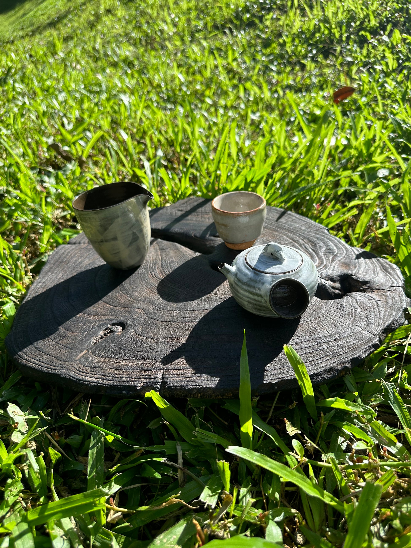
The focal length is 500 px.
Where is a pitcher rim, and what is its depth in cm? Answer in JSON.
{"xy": [113, 205], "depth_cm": 59.5}
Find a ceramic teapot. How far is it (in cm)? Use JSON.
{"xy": [272, 280], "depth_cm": 48.9}
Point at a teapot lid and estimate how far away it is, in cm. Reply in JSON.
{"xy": [273, 259], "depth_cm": 50.9}
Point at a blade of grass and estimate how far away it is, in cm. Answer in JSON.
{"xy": [245, 399], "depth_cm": 45.5}
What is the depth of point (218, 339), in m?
0.507
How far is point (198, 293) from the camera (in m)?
0.569
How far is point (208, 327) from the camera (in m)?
0.520
